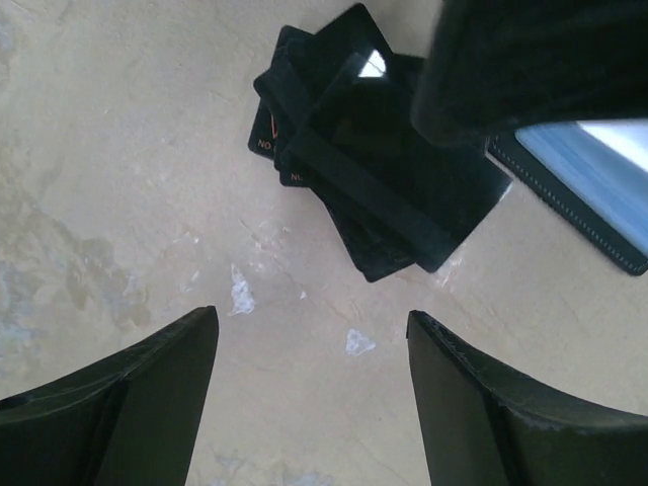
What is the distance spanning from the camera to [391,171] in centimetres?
18.2

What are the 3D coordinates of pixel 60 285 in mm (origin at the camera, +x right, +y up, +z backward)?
(-151, -24, -251)

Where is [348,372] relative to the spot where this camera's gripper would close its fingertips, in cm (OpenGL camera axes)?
(1.9, -4.9, -10.3)

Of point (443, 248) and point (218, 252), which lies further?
point (218, 252)

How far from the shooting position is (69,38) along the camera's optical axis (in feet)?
0.687

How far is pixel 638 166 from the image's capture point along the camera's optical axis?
0.617 feet

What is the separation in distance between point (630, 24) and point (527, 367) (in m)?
0.213

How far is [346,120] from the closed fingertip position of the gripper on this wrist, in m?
0.082

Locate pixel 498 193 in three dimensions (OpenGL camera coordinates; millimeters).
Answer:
(73, 21, -180)

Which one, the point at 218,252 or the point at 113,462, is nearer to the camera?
the point at 113,462

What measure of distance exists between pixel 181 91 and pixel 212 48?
25mm

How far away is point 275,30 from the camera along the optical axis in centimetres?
20.0

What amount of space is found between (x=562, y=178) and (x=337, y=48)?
4.72 inches

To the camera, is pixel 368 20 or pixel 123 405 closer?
pixel 123 405

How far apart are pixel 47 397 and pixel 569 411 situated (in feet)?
0.281

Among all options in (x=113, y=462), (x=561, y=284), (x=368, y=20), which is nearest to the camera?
(x=113, y=462)

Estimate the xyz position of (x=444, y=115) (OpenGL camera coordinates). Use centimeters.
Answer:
(2.7, 2.8, -9.6)

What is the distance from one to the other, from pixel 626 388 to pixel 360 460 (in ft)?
0.525

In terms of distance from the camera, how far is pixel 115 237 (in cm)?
23.9

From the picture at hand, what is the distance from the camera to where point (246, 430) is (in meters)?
0.271

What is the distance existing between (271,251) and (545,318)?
0.151 metres

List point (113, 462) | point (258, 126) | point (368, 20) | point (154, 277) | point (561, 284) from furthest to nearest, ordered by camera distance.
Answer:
point (154, 277) > point (561, 284) > point (258, 126) > point (368, 20) > point (113, 462)

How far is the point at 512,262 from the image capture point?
22.2 centimetres

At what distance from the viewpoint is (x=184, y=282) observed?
0.243 metres

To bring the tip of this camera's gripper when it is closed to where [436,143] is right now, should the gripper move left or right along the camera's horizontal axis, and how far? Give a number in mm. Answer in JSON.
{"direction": "right", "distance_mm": 32}

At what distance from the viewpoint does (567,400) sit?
0.075m

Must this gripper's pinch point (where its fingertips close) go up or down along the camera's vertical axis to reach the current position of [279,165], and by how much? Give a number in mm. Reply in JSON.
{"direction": "up", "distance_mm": 59}
